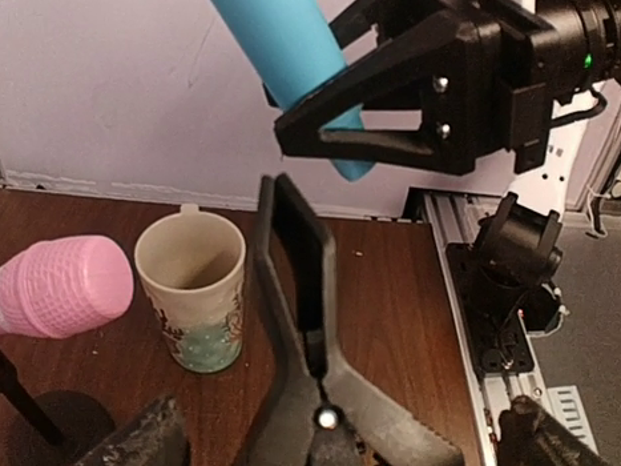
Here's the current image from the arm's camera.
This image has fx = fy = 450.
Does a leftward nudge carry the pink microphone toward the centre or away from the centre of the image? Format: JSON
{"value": "away from the centre"}
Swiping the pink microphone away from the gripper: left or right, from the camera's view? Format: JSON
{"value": "left"}
